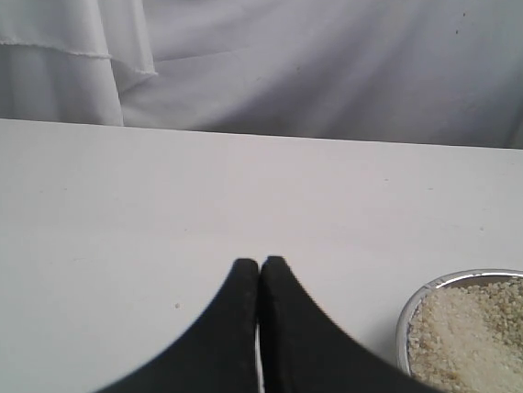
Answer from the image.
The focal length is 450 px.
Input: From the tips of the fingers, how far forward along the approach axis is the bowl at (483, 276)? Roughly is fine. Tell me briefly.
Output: Looks like 21 cm.
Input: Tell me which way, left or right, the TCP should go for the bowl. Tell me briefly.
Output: From what I can see, right.
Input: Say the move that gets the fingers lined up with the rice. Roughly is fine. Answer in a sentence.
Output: The offset is 16 cm to the right and 15 cm down.
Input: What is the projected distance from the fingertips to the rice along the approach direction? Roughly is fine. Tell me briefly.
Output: 17 cm from the fingertips.
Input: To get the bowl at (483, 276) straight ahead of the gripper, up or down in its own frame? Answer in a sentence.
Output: In the gripper's own frame, pointing straight at the bowl at (483, 276) requires the gripper to move down.
